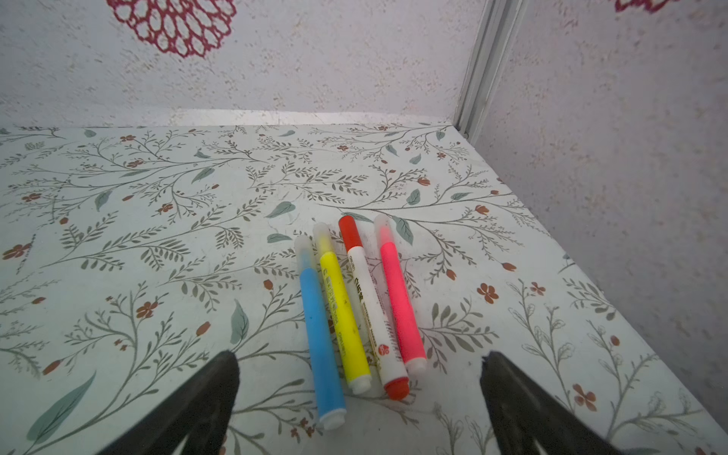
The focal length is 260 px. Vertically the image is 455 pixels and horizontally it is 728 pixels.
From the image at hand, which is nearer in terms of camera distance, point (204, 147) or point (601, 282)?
point (601, 282)

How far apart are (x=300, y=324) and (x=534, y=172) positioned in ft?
1.177

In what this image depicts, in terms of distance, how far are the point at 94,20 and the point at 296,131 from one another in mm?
287

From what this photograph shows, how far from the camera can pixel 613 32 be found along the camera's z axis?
0.836 ft

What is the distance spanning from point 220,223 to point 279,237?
2.47 inches

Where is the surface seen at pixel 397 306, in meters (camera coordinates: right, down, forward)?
(0.026, 0.058, 0.185)

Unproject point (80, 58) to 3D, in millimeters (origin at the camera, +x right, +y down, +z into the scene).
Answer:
(-398, -215, 358)

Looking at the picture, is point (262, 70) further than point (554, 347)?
Yes

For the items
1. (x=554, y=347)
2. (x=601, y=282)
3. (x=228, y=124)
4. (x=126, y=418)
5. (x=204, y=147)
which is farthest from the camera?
(x=228, y=124)

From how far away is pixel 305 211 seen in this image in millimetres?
269

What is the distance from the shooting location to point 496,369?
8.5cm

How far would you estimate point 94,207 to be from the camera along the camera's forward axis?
0.256 m

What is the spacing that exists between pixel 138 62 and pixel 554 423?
1.810 ft

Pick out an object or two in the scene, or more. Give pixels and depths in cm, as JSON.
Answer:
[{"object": "red pen cap", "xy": [350, 232], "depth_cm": 23.1}, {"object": "table", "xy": [157, 236], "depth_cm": 23.5}, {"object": "pens", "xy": [372, 309], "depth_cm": 18.0}]

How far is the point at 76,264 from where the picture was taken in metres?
0.208

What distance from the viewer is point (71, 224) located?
9.37 inches

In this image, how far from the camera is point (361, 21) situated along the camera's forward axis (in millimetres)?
379

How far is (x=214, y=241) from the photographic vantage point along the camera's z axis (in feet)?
0.768
